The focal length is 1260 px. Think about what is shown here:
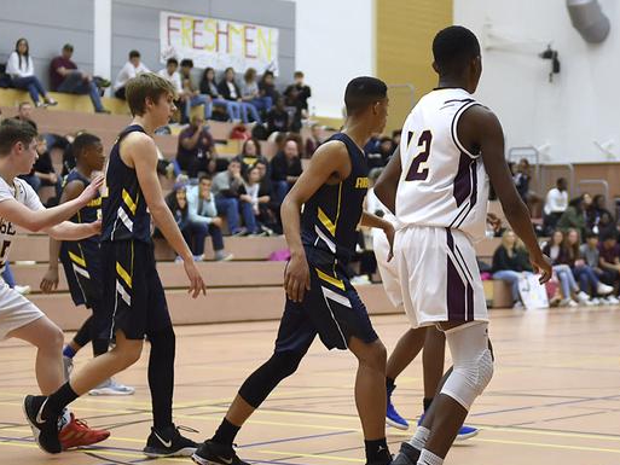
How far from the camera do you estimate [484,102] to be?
106 feet

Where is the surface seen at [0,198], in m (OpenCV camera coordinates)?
(-1.58, -0.17, 6.55)

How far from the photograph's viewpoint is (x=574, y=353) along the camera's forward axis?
13257 millimetres

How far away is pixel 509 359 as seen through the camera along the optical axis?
41.4 ft

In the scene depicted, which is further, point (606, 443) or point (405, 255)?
point (606, 443)

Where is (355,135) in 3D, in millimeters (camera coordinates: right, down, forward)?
(213, -447, 5827)

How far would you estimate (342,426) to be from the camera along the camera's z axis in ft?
25.0

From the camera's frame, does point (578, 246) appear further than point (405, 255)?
Yes

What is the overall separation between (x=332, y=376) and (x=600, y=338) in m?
5.68

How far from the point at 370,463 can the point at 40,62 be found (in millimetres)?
19767

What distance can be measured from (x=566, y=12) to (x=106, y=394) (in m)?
24.2

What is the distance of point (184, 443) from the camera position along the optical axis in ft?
21.2

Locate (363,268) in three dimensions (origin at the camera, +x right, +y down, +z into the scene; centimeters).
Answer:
(93, 64, 2209)

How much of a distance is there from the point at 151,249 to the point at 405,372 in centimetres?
524

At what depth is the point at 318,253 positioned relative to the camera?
5.81m

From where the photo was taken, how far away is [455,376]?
5021mm

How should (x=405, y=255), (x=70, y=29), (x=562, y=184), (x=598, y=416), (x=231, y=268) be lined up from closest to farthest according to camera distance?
(x=405, y=255)
(x=598, y=416)
(x=231, y=268)
(x=70, y=29)
(x=562, y=184)

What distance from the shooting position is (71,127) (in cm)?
2191

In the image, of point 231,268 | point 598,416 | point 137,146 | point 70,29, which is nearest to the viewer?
point 137,146

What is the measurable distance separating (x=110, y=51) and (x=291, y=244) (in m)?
20.4

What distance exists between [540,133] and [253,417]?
25.2 metres

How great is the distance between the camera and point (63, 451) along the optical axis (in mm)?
6734
